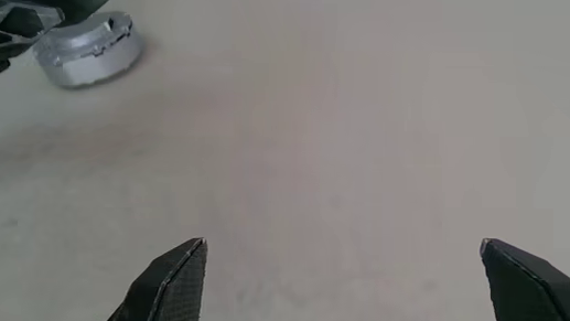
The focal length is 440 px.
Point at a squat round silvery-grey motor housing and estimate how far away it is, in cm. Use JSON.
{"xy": [88, 46], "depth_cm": 37.2}
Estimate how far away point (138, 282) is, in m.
0.081
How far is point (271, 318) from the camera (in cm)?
19.4
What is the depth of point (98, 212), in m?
0.265
